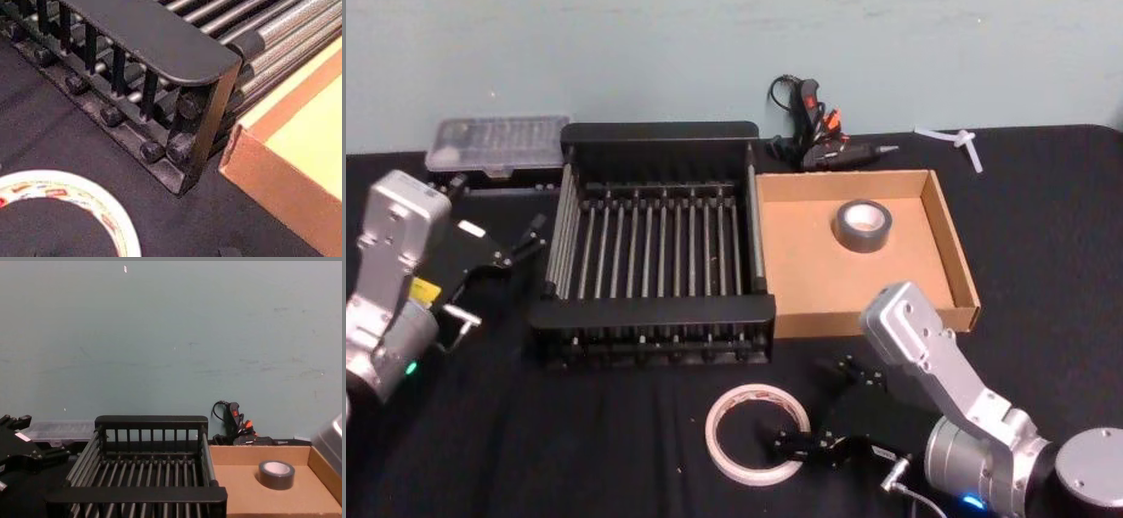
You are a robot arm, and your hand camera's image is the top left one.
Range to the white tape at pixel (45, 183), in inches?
8.5

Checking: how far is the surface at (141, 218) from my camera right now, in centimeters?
22.1

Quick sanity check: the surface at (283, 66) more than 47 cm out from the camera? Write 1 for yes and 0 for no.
0

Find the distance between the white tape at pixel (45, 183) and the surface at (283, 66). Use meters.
0.136

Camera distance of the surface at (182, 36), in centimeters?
17.6

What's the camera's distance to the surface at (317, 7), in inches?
8.9

